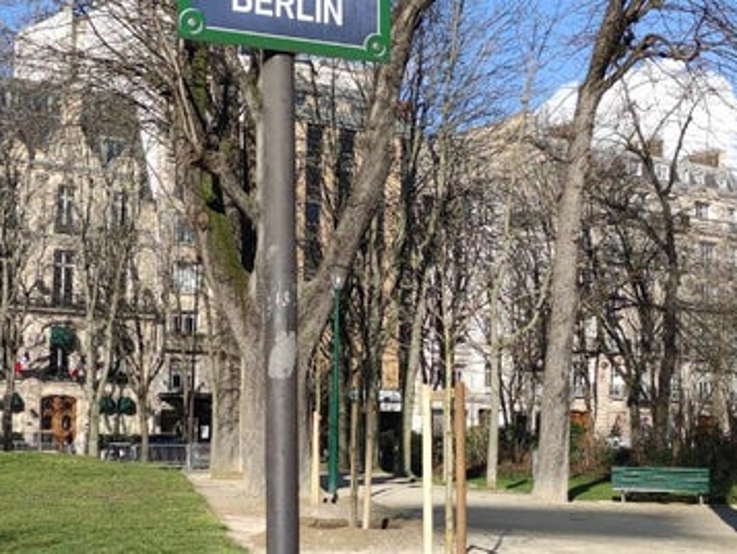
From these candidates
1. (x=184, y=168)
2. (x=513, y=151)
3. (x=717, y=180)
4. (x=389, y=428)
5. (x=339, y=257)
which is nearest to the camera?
(x=339, y=257)

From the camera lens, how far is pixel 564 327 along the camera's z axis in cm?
2471

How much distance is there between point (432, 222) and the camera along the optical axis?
33.1 meters

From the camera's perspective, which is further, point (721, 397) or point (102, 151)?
point (721, 397)

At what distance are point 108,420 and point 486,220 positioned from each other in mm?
24441

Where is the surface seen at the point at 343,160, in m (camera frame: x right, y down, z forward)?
(-0.63, -2.96, 35.47)

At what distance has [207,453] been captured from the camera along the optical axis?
4450 cm

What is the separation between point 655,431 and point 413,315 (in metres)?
6.74

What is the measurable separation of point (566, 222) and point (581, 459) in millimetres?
10457

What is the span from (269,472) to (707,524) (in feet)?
56.2

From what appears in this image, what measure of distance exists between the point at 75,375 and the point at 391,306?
21637 millimetres

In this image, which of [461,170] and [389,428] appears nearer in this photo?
[461,170]

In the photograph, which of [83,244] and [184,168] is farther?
[83,244]

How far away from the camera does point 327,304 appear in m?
19.3

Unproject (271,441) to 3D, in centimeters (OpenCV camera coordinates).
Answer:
(-36, 61, 515)

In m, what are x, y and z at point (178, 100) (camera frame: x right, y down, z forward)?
(-2.89, -2.69, 21.14)

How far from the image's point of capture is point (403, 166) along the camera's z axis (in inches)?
1275

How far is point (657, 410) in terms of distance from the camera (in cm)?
3687

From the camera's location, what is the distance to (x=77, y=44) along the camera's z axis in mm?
23567

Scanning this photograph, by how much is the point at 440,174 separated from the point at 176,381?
102 feet

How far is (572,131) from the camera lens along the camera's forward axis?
2509 centimetres

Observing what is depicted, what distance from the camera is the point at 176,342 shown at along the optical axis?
5547 cm

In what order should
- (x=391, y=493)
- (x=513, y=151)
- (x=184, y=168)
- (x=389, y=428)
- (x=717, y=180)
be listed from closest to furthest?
(x=184, y=168)
(x=391, y=493)
(x=513, y=151)
(x=389, y=428)
(x=717, y=180)
